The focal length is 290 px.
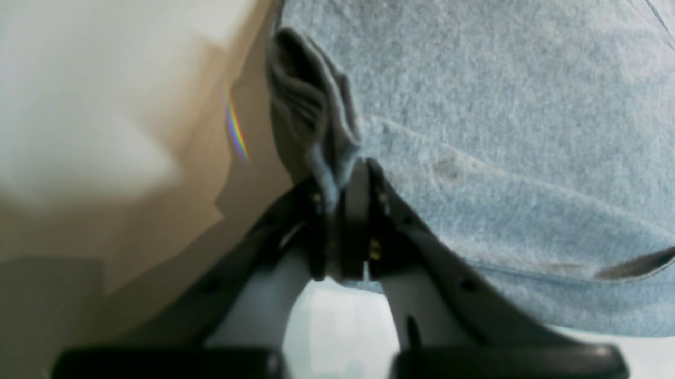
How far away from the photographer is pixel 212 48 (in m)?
0.125

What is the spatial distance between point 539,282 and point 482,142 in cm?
9.1

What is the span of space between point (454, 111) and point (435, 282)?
13.3 cm

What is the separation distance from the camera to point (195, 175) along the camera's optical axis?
11.9 cm

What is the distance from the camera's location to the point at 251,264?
0.214 feet

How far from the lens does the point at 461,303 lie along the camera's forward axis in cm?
5.8

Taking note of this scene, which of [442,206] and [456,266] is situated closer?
[456,266]

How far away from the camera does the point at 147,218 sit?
0.112 m

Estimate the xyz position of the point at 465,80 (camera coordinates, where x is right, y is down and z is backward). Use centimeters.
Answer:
(7.5, -6.8, -17.4)

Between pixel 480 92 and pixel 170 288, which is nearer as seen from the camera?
pixel 170 288

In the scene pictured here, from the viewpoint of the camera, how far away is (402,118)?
0.154 metres

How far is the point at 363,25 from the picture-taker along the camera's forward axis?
0.504 feet

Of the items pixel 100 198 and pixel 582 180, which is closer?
pixel 100 198

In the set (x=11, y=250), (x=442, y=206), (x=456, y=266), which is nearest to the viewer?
(x=456, y=266)

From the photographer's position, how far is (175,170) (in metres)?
0.117

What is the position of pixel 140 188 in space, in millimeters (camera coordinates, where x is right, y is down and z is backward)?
(-80, -2, -113)

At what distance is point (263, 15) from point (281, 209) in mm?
107

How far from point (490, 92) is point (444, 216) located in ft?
0.301

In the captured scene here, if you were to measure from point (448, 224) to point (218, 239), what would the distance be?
0.112 meters

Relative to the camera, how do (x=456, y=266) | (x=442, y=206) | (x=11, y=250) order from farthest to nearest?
1. (x=442, y=206)
2. (x=11, y=250)
3. (x=456, y=266)

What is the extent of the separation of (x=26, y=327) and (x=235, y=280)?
0.100 m

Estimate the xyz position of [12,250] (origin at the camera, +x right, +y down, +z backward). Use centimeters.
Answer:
(-11.6, 2.1, -9.8)

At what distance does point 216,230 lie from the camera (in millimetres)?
118
